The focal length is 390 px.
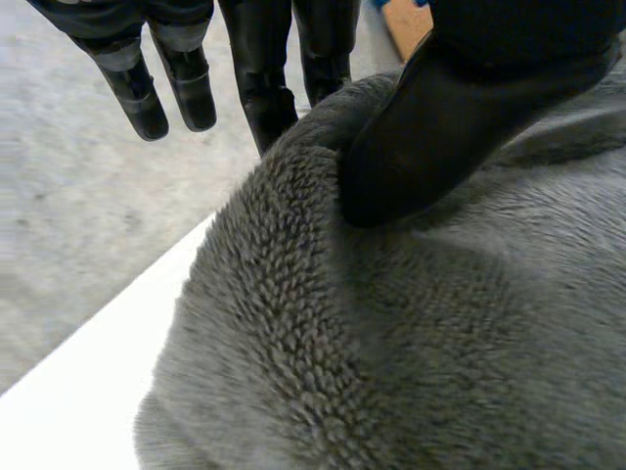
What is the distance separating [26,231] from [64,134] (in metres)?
0.146

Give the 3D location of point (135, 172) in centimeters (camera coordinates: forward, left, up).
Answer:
(60.2, 28.1, 10.3)

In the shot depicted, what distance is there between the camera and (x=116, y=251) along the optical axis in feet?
1.862

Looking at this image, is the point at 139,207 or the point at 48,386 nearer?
the point at 48,386

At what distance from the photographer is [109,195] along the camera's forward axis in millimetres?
570

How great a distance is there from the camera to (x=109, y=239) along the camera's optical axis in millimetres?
562

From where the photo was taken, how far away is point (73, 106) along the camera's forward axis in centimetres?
55.2

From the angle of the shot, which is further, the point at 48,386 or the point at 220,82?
the point at 220,82

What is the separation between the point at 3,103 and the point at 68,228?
0.177 m

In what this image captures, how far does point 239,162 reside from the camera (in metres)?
0.742

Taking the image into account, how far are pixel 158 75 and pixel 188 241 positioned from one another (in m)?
0.289

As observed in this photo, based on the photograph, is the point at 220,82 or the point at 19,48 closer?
the point at 19,48

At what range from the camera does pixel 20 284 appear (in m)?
0.482

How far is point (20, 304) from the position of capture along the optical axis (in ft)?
1.574

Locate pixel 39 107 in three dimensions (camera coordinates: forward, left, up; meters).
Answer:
(0.522, 0.376, 0.180)

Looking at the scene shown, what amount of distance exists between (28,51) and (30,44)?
0.44 inches

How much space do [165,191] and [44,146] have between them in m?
0.174

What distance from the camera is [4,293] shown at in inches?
18.52

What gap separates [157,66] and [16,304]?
0.426 meters

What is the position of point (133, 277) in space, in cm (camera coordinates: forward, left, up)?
(57.8, 27.2, -5.9)

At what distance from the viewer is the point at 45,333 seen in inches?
19.44
